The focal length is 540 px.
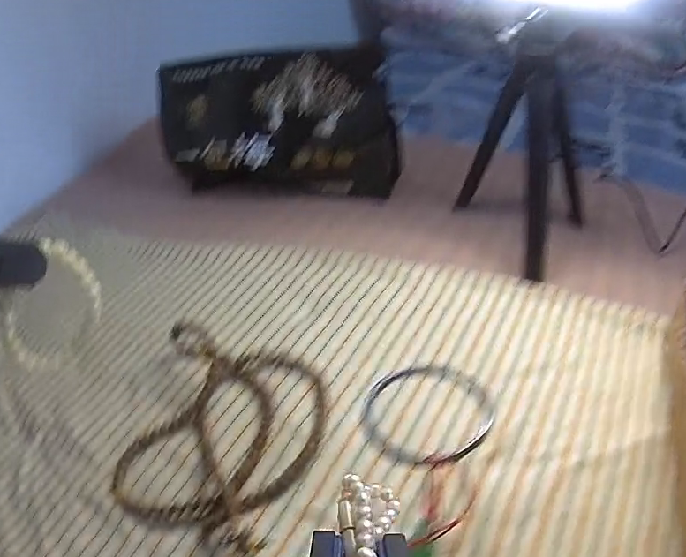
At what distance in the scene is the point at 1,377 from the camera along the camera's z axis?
34.7 cm

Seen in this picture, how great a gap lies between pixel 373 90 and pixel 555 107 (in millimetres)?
156

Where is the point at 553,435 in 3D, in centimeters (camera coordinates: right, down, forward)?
(11.4, 8.1, 26.8)

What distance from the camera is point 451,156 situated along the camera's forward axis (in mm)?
588

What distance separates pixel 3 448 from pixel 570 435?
34.9 cm

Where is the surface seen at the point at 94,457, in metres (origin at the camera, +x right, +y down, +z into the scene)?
(-0.146, 0.098, 0.280)

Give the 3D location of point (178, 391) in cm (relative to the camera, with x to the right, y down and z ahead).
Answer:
(-10.1, 6.7, 31.8)

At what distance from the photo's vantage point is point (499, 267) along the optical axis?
412 millimetres

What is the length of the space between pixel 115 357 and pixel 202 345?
0.214 ft

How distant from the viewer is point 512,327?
34.3cm

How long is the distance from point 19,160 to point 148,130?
0.649 feet

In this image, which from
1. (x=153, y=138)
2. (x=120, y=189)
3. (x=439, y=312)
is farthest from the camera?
(x=153, y=138)

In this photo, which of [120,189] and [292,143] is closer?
[292,143]

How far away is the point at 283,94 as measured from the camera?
1.588ft

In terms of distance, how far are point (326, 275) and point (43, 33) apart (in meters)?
0.491

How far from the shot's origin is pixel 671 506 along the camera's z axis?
0.222 m

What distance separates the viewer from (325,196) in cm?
52.1

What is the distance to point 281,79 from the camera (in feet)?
1.580

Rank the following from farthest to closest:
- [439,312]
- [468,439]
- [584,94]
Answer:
[584,94], [439,312], [468,439]

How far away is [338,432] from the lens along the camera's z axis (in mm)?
282

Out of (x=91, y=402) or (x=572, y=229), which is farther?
(x=572, y=229)

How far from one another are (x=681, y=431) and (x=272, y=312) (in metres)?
0.269
